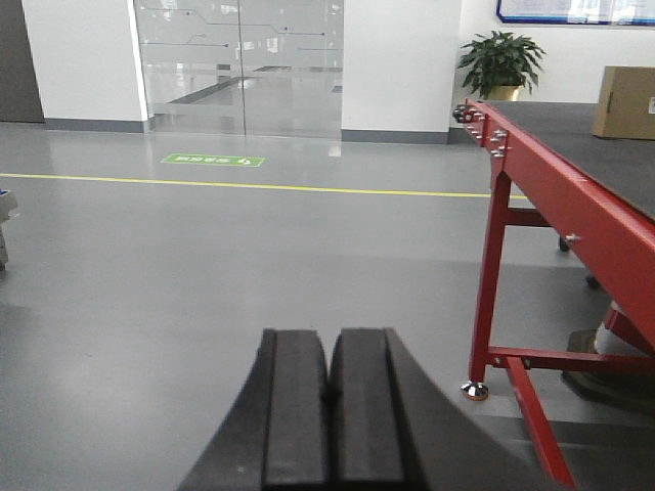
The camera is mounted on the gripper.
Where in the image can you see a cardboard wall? I can't answer that: there isn't a cardboard wall in the photo.
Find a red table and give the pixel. [573, 195]
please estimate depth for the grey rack This image doesn't seem to have a grey rack in it.
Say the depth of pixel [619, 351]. Estimated at 1.43 m.
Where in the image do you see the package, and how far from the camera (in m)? [626, 102], 1.14 m
